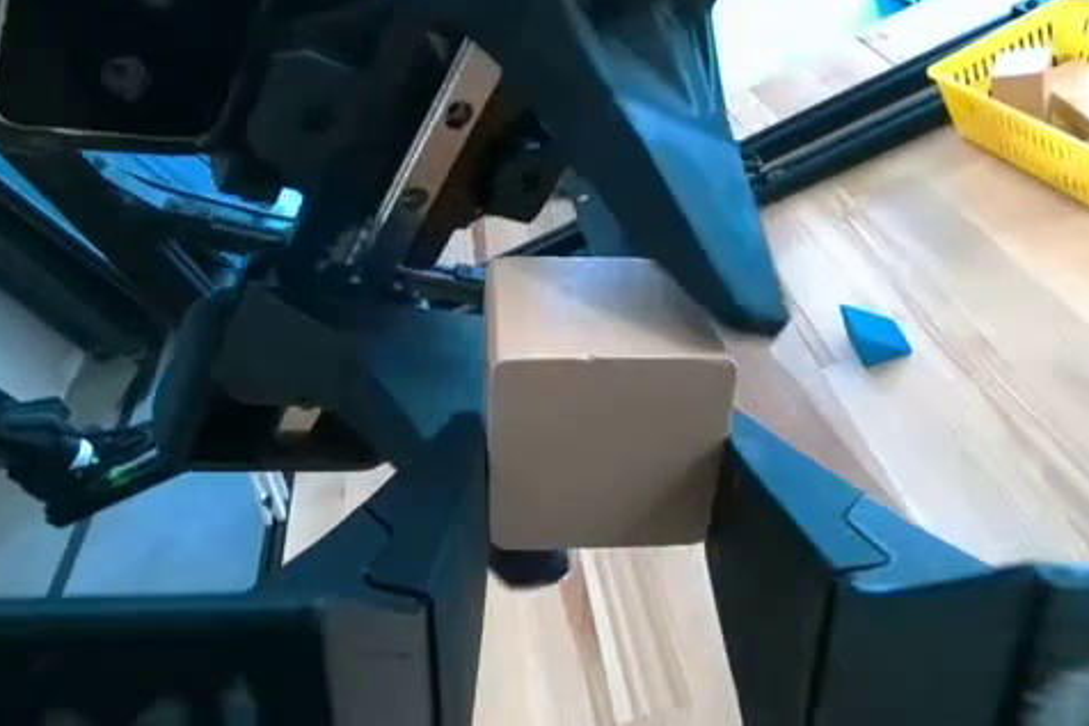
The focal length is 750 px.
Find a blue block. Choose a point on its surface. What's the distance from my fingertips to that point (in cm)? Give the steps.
Where the fingertips would meet: at (590, 442), depth ≈ 10.9 cm
Blue block: at (875, 333), depth ≈ 44.3 cm
Forward = object depth - fingertip depth = 44.3 - 10.9 = 33.4 cm
Right of the fingertips ≈ 20.3 cm
Down from the fingertips ≈ -0.8 cm
Total distance = sqrt(forward^2 + right^2 + down^2) = sqrt(33.4^2 + 20.3^2 + (-0.8)^2) = 39.1 cm
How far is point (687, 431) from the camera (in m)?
0.092
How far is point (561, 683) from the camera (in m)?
0.398
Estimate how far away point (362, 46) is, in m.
0.139
